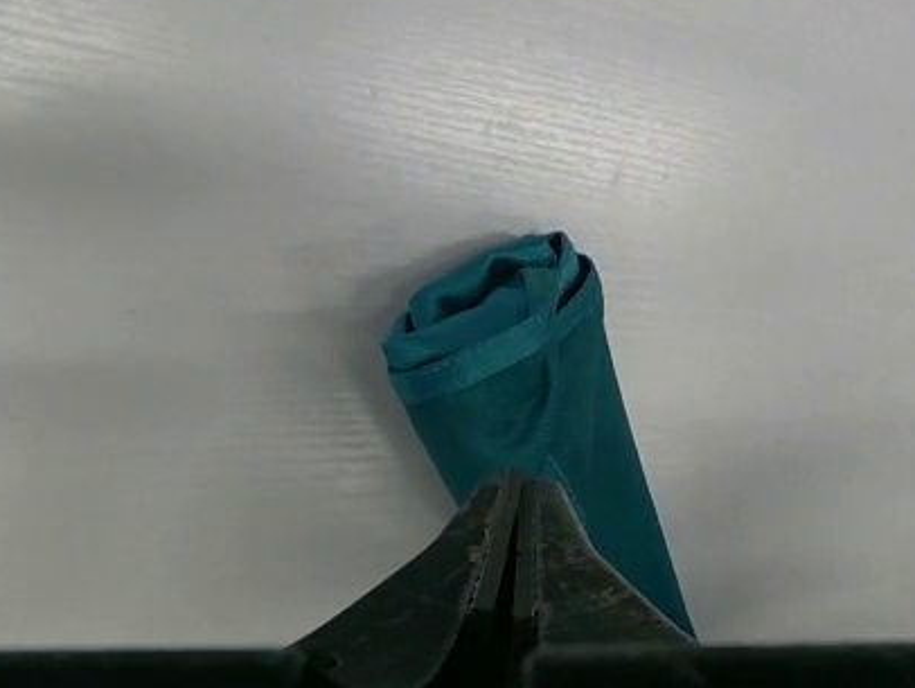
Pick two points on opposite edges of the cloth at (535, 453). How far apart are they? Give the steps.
Real span ≈ 6.0 cm
Edge pixels: (443, 478), (630, 429)
Span in pixels = √((630 − 443)² + (478 − 429)²) = 193 px
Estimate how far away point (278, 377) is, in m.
0.245
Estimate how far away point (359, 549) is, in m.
0.271
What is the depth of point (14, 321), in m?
0.212
